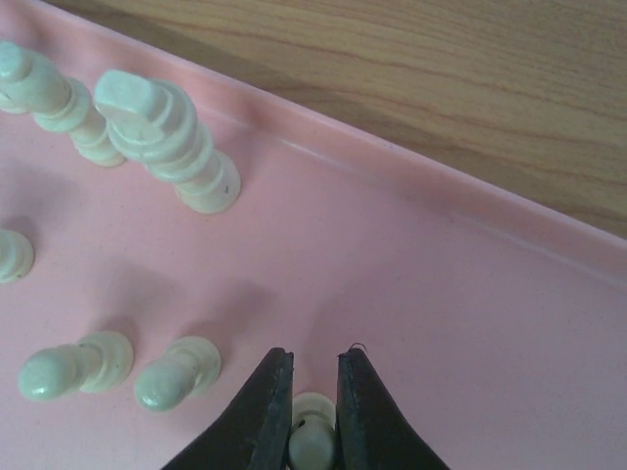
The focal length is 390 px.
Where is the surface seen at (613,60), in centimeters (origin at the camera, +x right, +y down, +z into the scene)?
(9.8, -5.7, 12.4)

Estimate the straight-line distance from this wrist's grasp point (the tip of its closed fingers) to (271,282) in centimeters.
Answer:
2.8

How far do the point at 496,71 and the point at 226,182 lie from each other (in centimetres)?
9.4

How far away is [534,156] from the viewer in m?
0.119

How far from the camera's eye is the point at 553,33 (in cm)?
12.6

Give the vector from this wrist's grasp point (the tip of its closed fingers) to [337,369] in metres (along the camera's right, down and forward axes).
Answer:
(0.005, 0.004, 0.011)

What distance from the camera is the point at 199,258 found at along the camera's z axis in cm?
11.1

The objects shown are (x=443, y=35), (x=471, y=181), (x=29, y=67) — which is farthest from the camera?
(x=443, y=35)

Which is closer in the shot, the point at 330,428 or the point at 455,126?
the point at 330,428

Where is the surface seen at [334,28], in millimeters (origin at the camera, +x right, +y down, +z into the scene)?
(7, -68, 126)

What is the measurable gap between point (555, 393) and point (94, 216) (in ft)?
0.464

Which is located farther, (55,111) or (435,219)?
(435,219)

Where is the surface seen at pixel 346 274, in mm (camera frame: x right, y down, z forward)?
(9, 12, 110)

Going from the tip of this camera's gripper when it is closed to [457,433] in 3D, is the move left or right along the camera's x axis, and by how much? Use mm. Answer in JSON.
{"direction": "right", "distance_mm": 38}

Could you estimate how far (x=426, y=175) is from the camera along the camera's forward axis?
0.349 ft

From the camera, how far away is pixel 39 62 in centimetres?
8.1

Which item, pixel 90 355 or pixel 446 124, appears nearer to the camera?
pixel 90 355

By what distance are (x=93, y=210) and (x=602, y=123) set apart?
16.0cm

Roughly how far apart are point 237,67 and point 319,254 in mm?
67

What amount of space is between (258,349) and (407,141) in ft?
0.252

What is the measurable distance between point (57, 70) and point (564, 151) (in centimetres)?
14.1

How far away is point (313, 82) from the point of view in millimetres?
123

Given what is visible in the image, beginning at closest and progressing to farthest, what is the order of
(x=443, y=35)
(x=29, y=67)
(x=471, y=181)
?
(x=29, y=67)
(x=471, y=181)
(x=443, y=35)

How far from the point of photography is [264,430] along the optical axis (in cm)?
5.8

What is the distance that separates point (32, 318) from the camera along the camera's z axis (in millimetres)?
109

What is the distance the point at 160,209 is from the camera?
11.4cm

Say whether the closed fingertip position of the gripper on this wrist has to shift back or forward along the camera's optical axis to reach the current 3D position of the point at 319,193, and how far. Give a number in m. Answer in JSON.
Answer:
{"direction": "forward", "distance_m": 0.018}
